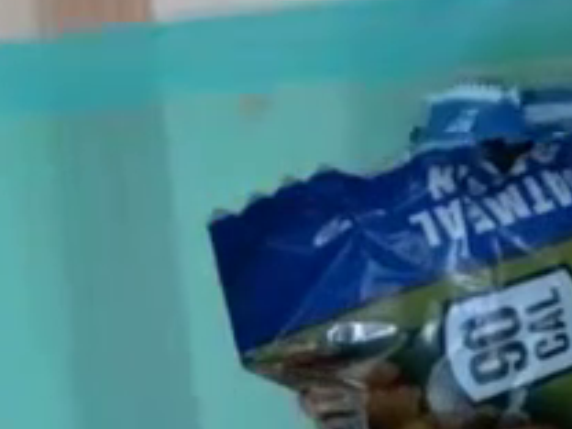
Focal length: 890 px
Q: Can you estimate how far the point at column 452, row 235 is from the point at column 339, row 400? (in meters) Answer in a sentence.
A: Measured point to point, the point at column 339, row 400 and the point at column 452, row 235 are 0.015 meters apart.
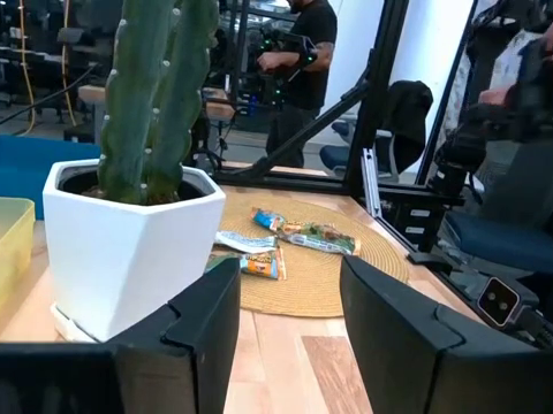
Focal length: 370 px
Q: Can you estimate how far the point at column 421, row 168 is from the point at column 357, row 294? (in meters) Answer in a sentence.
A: Measured point to point, the point at column 357, row 294 and the point at column 421, row 168 are 2.770 meters apart.
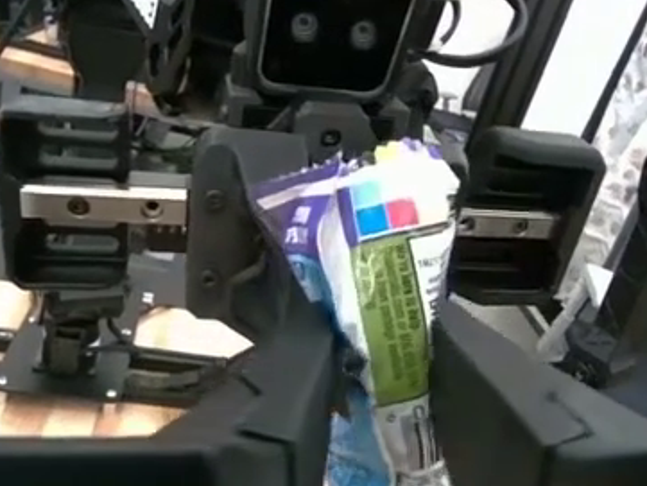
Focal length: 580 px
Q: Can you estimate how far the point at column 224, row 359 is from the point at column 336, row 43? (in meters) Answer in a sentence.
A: Measured point to point, the point at column 336, row 43 and the point at column 224, row 359 are 0.576 meters apart.
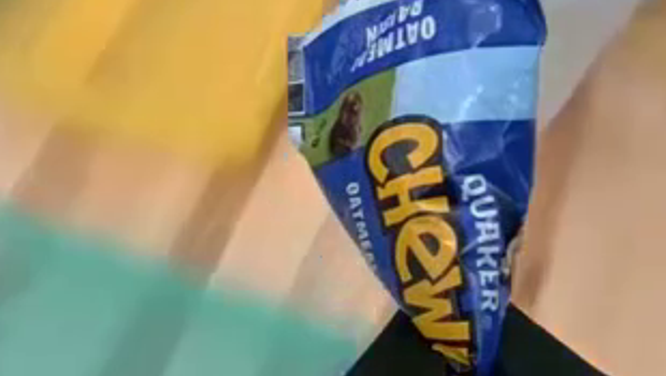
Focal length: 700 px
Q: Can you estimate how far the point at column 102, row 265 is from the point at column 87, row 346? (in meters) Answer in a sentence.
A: Measured point to point, the point at column 87, row 346 and the point at column 102, row 265 are 0.047 meters apart.
